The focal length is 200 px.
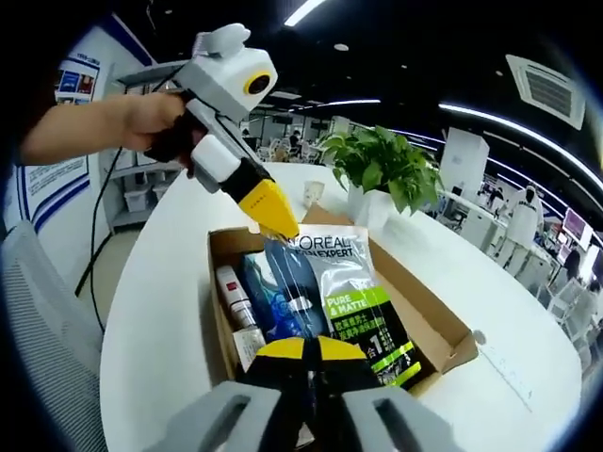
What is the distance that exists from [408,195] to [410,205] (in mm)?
49

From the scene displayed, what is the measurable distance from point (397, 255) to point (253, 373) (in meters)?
0.48

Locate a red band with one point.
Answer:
(230, 285)

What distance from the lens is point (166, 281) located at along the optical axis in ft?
0.88

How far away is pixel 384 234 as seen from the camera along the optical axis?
0.58 meters

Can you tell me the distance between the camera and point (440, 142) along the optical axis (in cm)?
419.5

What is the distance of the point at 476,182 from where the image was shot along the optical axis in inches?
134.42

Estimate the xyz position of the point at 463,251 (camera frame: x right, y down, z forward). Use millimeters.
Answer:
(582, 30, 596)

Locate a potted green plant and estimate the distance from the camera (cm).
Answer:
[378, 164], 43.9 cm

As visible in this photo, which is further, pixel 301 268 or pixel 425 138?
pixel 425 138

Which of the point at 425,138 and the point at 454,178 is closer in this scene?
the point at 454,178

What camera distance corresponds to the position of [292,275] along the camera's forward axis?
0.14 meters

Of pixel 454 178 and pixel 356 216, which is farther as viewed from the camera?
pixel 454 178

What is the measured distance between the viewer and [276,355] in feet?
0.27

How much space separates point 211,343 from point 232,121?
0.817 feet

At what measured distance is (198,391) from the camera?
14.3 cm

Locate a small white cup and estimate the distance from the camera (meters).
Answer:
(313,195), 0.645 meters

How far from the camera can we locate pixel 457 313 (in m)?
0.31

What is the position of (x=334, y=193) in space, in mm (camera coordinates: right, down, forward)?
(112, -233, 891)

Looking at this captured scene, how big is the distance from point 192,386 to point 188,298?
140 millimetres

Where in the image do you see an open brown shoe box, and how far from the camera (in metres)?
[430,324], 0.259 metres
